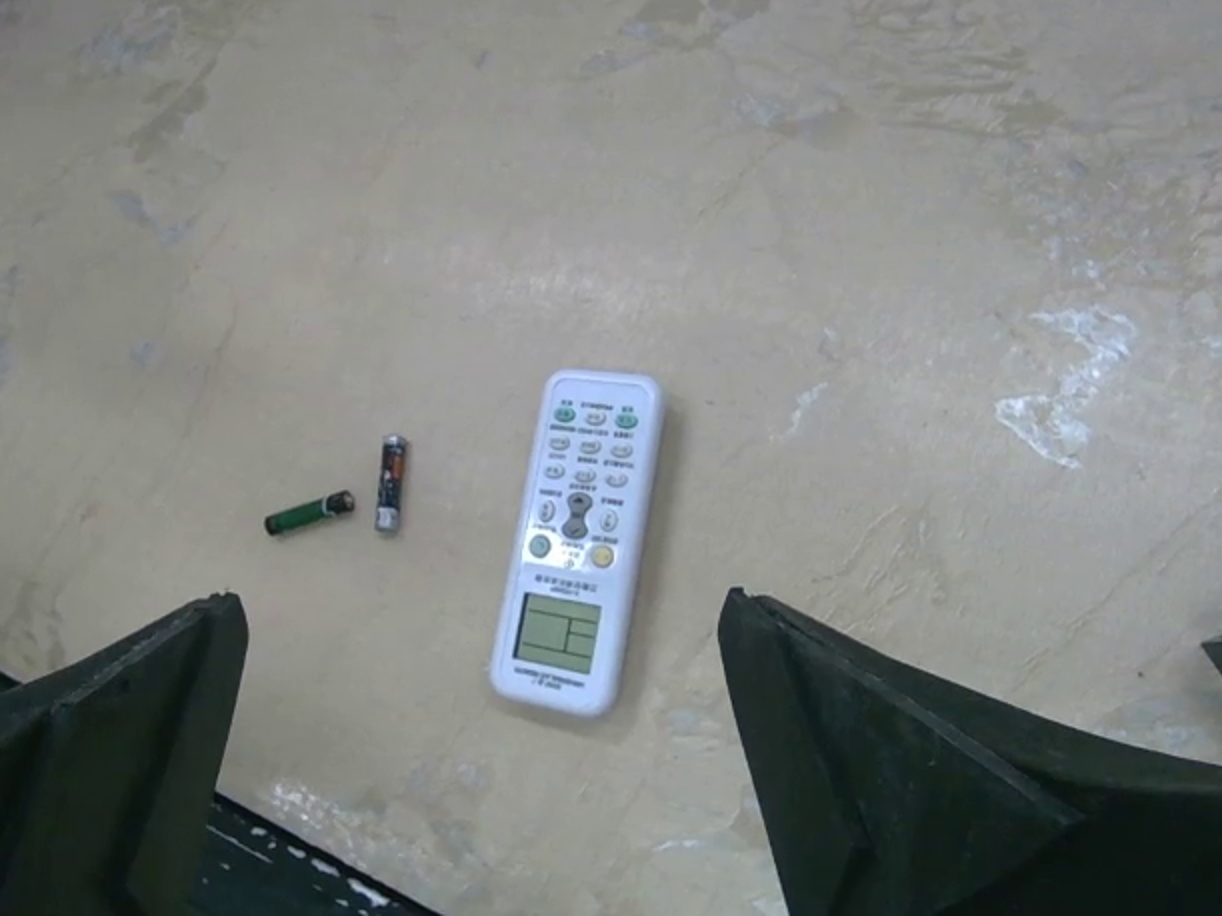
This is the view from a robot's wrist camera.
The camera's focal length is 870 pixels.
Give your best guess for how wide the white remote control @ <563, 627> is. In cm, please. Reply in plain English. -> A grasp on the white remote control @ <563, 627> requires a jaw opening of about 4.8 cm.
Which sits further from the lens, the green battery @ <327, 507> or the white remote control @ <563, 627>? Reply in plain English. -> Of the white remote control @ <563, 627> and the green battery @ <327, 507>, the camera is farther from the green battery.
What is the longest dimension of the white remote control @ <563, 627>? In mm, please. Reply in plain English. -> At full length, the white remote control @ <563, 627> measures close to 130 mm.
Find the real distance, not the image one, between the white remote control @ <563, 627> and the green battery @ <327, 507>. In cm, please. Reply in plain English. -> The distance separating the white remote control @ <563, 627> and the green battery @ <327, 507> is roughly 12.5 cm.
